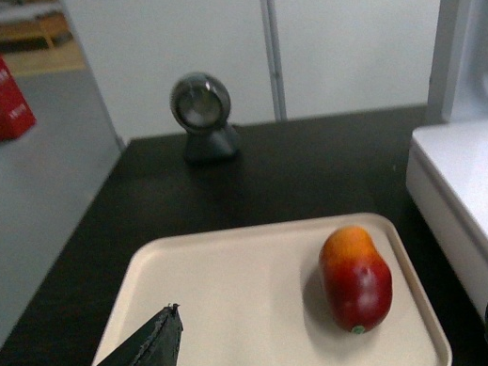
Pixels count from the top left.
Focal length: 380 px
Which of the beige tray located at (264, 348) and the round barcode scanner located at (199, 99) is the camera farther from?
That's the round barcode scanner.

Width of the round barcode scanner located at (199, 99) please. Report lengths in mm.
It measures about 80 millimeters.

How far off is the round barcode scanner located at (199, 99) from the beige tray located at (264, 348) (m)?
Estimated: 0.397 meters.

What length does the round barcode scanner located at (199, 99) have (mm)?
Somewhere around 133 millimeters.

